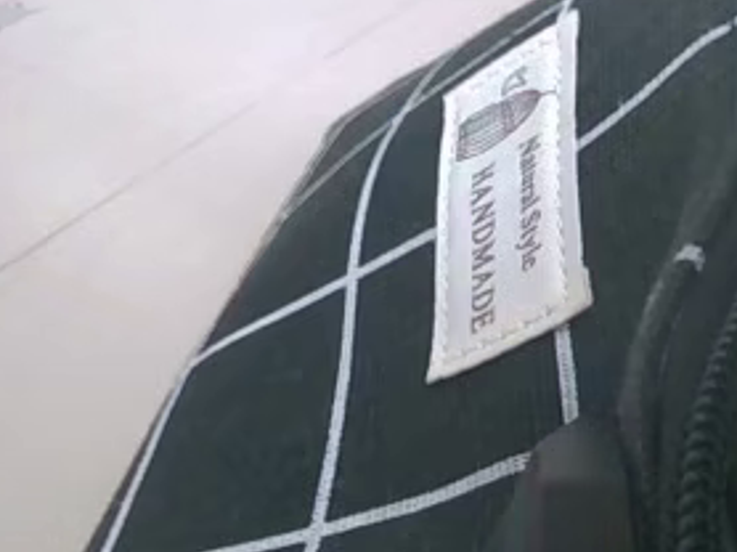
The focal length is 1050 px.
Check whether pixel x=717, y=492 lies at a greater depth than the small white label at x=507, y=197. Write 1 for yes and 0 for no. 0
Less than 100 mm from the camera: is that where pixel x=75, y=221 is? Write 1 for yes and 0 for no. 0
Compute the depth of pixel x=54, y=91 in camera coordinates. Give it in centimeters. I'd say 40 cm.
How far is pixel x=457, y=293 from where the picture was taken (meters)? It's roughly 0.14 m from the lens.
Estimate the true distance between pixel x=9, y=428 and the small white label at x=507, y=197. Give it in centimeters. It comes to 14 cm.
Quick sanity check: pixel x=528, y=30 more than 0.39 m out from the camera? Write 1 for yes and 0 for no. 0
